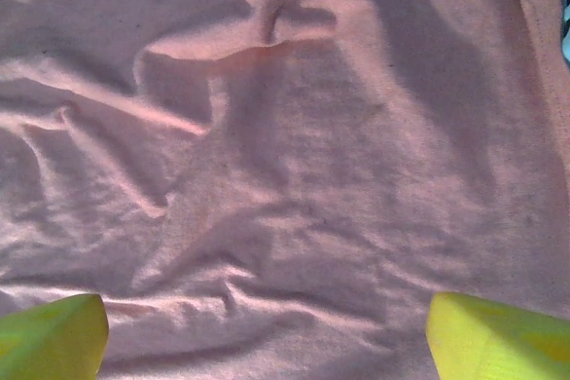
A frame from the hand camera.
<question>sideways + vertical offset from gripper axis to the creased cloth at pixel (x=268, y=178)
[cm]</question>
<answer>right by 0.3 cm, then down by 3.2 cm</answer>
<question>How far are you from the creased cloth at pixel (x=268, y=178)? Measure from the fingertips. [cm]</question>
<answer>approximately 13.6 cm</answer>
